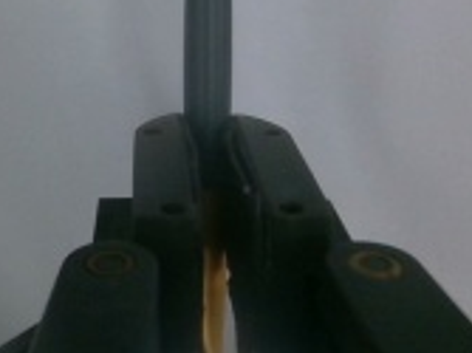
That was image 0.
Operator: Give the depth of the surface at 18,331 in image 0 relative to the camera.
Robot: ~16.6 centimetres
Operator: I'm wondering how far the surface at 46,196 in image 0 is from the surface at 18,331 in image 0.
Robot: ~3.9 centimetres
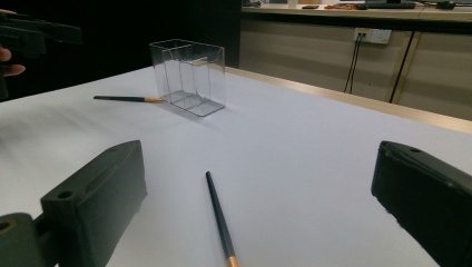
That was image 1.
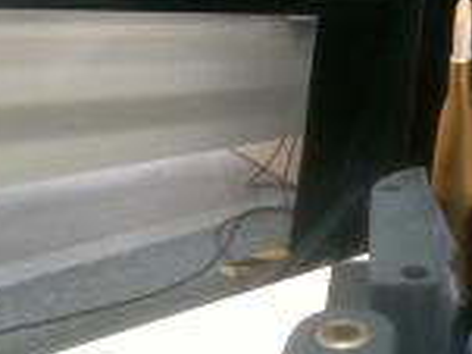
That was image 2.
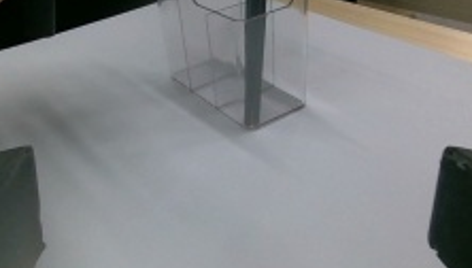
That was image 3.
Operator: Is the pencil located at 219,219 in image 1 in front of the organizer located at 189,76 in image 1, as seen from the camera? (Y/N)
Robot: Y
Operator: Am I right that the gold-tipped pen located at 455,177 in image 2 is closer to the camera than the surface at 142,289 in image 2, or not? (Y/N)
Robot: Y
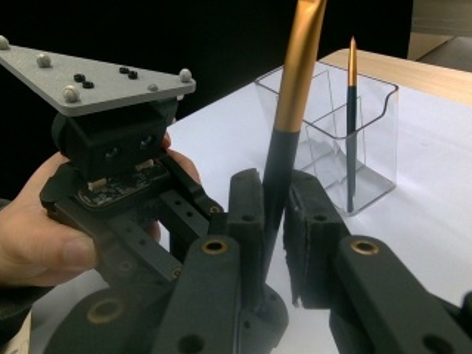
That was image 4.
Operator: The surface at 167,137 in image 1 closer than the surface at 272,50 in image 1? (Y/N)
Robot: Y
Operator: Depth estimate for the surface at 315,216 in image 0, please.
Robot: ~7.5 centimetres
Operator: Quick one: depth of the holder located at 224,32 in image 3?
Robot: ~31.3 centimetres
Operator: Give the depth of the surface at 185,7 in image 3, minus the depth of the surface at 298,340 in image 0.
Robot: 26.7 centimetres
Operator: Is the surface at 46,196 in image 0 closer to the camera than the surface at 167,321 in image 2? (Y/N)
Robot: Y
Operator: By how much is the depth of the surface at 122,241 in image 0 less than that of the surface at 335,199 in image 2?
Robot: 150.7 centimetres
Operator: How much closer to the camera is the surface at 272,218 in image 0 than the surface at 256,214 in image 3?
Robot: 19.9 centimetres
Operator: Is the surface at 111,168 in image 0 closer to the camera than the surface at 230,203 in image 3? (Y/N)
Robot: Y
